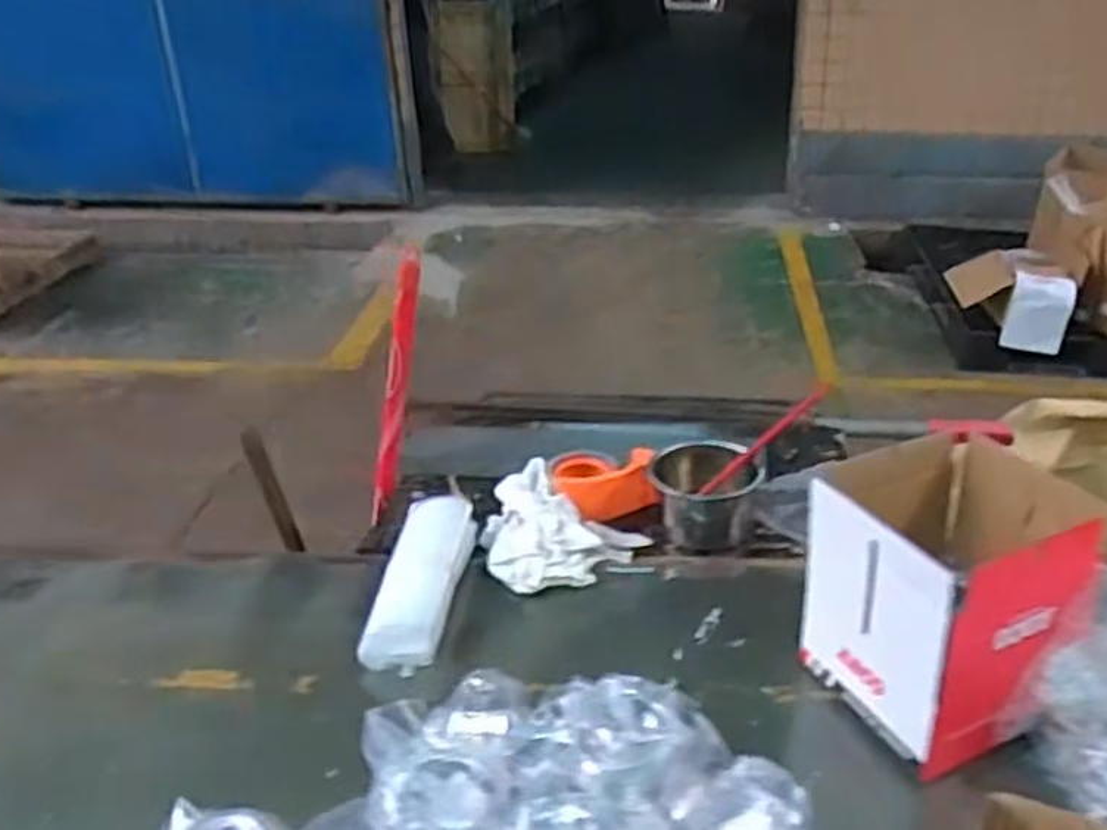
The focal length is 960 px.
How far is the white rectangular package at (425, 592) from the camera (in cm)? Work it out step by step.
Edges: (452, 493), (388, 669)
True size ≈ 19.3 cm
Size in the image = √((452 − 388)² + (669 − 493)²) = 187 px
Distance from the camera = focal length × true size ÷ size in the image = 960 × 19.3 ÷ 187 = 99.1 cm
